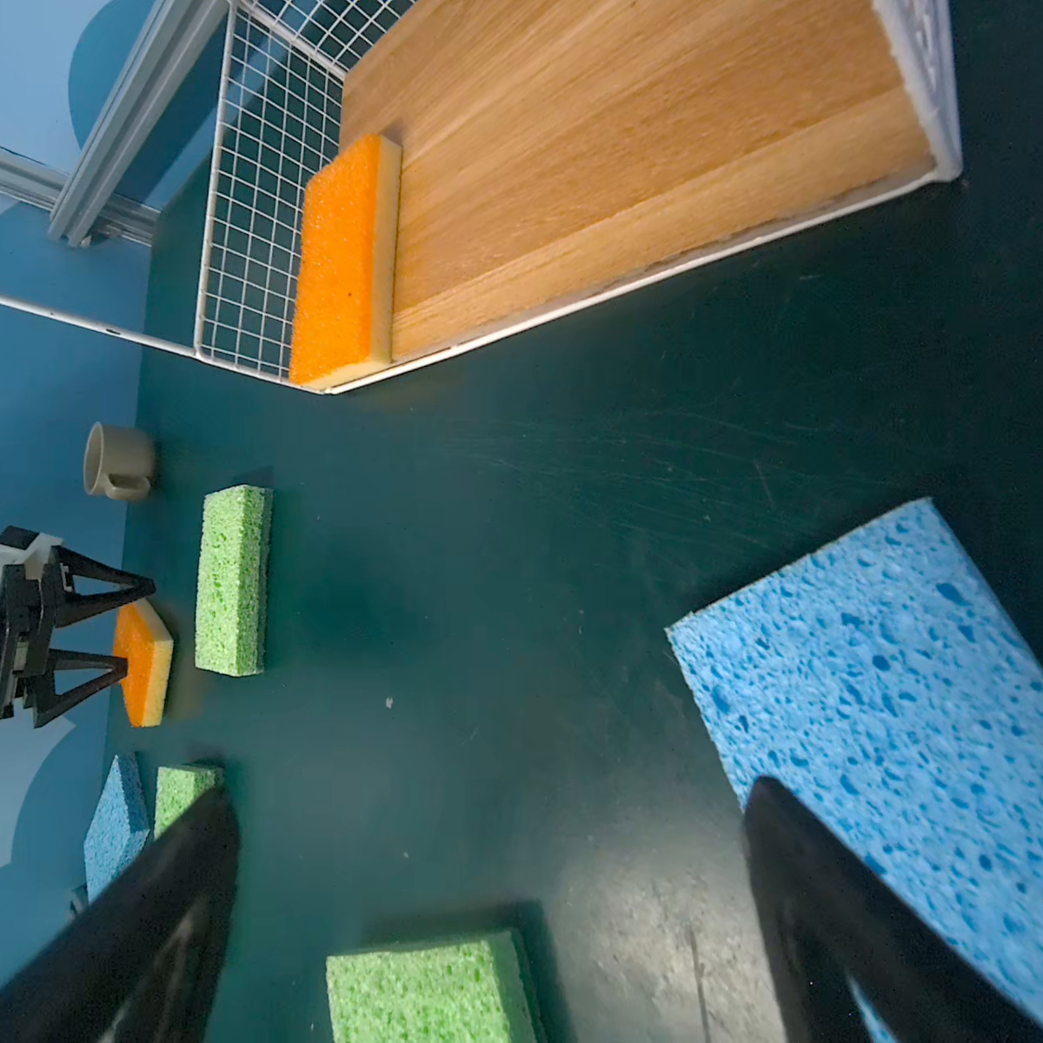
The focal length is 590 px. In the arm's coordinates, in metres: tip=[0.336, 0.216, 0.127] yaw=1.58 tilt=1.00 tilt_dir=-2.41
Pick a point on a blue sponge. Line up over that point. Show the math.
Blue sponge: at (947, 722)
Where the gripper would land: (726, 730)
Offset right in the image ≈ 0.050 m
Offset up in the image ≈ 0.008 m
Image right, in the arm's axes = (cos(yaw), sin(yaw)) = (cos(1.58), sin(1.58)) = (-0.009, 1.000)
Image up, in the arm's axes = (-sin(yaw), cos(yaw)) = (-1.000, -0.009)
Move = offset right * image right + offset up * image up = 0.050 * (-0.009, 1.000) + 0.008 * (-1.000, -0.009) = (-0.008, 0.050) m
Target = tip + move = (0.336, 0.216) + (-0.008, 0.050) = (0.328, 0.266) m
Length of the move = sqrt((-0.008)^2 + 0.050^2) = 0.051 m
Already lined up (within 0.02 m)? 0.051 >= 0.02, so no
